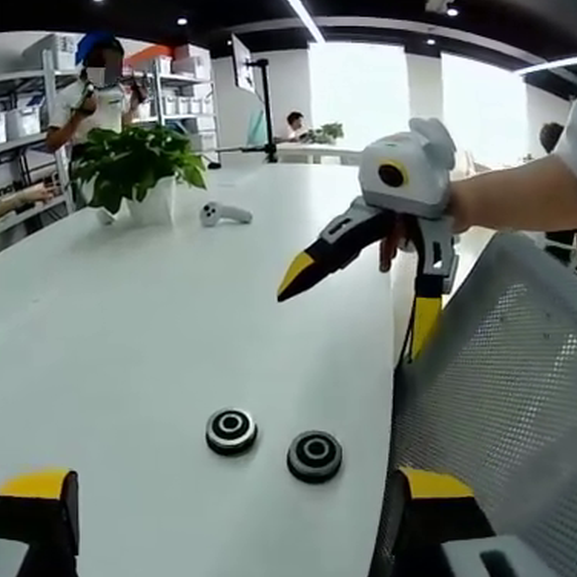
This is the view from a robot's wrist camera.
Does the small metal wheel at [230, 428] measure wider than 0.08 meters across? No
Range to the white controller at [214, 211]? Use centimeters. It's roughly 75.7 centimeters from the lens.
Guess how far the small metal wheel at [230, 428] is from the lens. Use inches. Depth: 10.2 inches.
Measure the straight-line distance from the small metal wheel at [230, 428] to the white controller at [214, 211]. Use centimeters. ~62.4 centimeters
